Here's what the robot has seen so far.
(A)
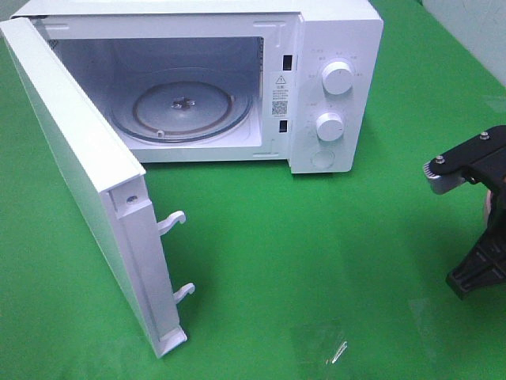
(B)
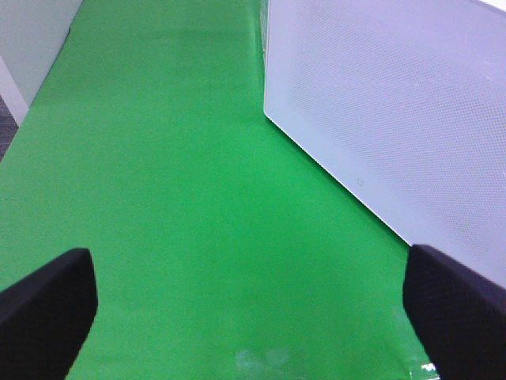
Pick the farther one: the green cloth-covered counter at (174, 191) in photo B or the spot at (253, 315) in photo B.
The green cloth-covered counter at (174, 191) in photo B.
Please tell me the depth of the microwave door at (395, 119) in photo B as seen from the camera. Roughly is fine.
14 inches.
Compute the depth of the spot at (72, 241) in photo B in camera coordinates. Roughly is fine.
16 inches.
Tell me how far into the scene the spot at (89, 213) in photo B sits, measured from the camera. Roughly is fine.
17 inches.
